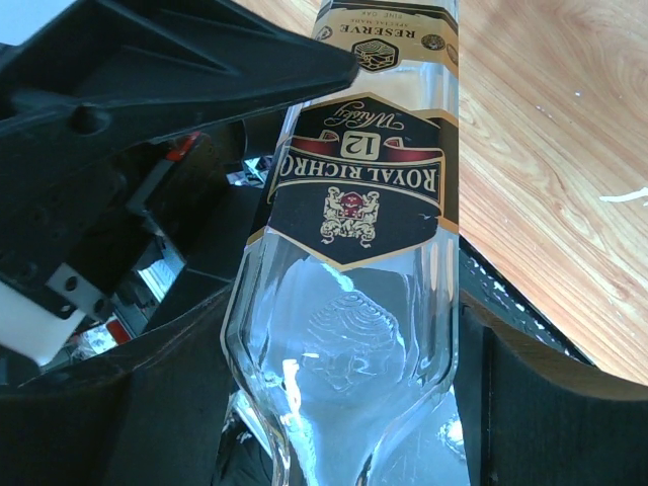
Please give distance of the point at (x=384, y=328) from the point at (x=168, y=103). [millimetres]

85 mm

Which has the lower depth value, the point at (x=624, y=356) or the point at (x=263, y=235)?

the point at (x=263, y=235)

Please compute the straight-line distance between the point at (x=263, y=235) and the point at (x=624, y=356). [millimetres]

304 mm

